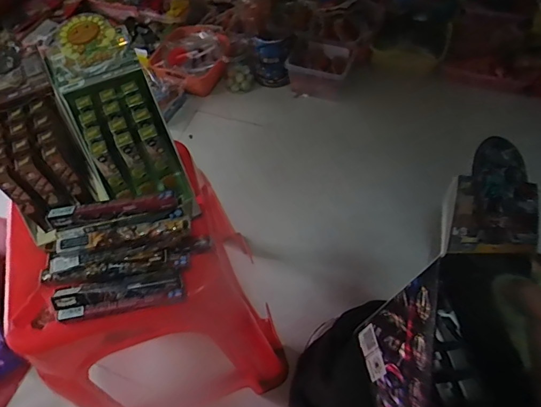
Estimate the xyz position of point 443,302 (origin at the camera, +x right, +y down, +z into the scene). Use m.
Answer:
(0.198, 0.112, 0.475)

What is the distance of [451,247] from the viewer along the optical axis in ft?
1.110

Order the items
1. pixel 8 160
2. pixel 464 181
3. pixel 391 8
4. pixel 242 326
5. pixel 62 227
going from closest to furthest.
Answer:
1. pixel 464 181
2. pixel 8 160
3. pixel 62 227
4. pixel 242 326
5. pixel 391 8

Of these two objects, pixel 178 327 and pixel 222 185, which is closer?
pixel 178 327

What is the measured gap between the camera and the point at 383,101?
5.056 ft

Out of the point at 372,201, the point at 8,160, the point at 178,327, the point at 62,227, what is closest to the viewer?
the point at 8,160

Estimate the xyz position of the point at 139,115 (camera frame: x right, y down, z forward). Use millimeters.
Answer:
(-155, -104, 491)

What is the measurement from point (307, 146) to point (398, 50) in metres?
0.434

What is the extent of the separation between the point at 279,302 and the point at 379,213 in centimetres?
36.2

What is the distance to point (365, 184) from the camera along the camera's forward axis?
1.212 m

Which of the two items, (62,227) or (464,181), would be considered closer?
(464,181)

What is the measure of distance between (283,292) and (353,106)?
2.368 feet

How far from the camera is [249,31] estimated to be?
1402 millimetres

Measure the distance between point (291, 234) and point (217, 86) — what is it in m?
0.595

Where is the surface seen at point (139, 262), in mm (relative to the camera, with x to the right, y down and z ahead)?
(-168, 75, 533)

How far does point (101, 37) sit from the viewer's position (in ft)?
1.731

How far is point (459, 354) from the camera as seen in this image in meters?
0.422

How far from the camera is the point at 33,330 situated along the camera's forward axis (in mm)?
528

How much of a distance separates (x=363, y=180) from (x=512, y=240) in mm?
907

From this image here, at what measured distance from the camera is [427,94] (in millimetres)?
1467

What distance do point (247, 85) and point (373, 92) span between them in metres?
0.466

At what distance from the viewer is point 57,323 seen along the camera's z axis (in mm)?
528

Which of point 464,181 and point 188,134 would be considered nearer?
point 464,181
